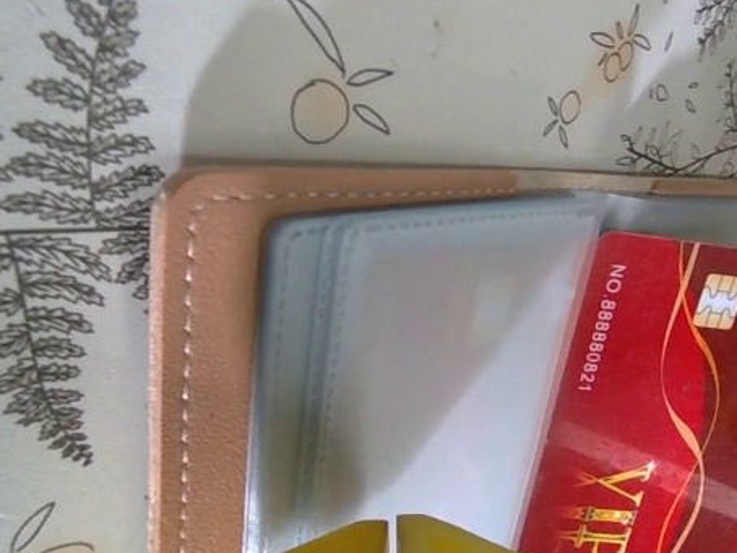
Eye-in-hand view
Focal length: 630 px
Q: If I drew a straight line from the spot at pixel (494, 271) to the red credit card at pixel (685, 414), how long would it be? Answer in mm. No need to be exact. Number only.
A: 59
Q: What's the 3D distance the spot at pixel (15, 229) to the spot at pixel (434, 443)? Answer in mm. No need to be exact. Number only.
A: 69
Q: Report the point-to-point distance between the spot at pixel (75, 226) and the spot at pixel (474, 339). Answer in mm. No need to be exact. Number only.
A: 61
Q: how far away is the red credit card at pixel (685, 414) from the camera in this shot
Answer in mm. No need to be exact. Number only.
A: 125
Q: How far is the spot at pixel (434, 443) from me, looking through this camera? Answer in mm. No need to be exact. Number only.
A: 103
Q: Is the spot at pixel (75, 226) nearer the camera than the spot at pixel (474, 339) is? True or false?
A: True
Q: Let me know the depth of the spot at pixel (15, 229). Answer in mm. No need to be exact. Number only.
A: 62
